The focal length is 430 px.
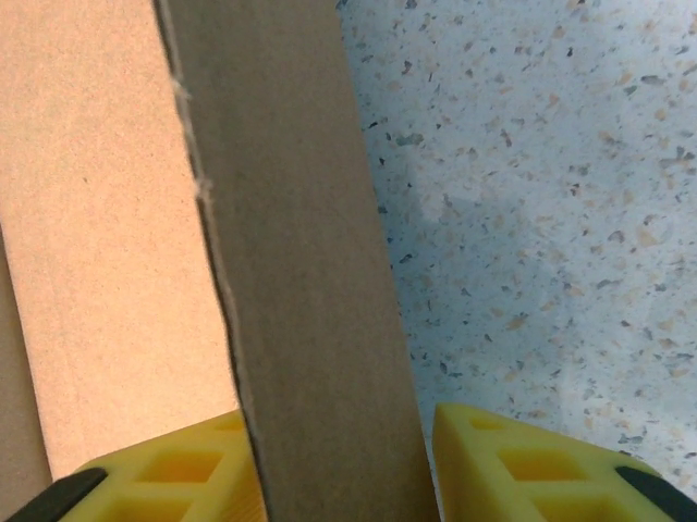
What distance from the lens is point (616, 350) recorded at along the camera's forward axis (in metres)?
0.111

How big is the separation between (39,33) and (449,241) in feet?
0.511

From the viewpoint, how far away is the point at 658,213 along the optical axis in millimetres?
107

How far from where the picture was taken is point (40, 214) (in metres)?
0.152

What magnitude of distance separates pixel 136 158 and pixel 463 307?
0.368 ft

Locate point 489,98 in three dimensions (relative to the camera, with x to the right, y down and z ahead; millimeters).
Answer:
(38, -46, 116)

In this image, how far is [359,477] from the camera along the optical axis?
67mm

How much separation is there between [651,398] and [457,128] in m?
0.088

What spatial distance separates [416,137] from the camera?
4.78 inches

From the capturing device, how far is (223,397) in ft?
0.440

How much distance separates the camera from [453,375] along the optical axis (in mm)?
122

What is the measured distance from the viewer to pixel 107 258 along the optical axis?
14.4 centimetres

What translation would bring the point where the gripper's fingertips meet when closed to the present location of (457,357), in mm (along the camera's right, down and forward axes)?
(29, -8, 29)

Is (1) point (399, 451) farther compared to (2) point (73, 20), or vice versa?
(2) point (73, 20)

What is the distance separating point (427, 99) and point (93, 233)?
0.118 m

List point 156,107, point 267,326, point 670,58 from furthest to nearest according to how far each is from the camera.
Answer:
point 156,107, point 670,58, point 267,326

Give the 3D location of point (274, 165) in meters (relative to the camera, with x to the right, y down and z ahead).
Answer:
(-0.012, -0.015, 0.066)

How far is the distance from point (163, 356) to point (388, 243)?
82mm

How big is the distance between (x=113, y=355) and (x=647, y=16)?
18.6 cm

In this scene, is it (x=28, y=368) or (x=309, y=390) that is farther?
(x=28, y=368)

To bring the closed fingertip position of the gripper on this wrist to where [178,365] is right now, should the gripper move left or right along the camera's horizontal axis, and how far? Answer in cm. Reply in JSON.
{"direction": "left", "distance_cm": 5.7}

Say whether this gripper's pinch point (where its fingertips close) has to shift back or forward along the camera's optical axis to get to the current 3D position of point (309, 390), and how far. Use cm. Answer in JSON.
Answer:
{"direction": "back", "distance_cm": 3.0}

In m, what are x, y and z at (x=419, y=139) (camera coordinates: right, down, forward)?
(0.020, -0.036, 0.121)

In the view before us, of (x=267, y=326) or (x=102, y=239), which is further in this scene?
(x=102, y=239)

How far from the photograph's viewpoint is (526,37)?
11.2 cm

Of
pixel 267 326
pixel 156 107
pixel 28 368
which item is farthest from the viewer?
pixel 28 368

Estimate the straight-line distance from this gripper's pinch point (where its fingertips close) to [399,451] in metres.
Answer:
0.018
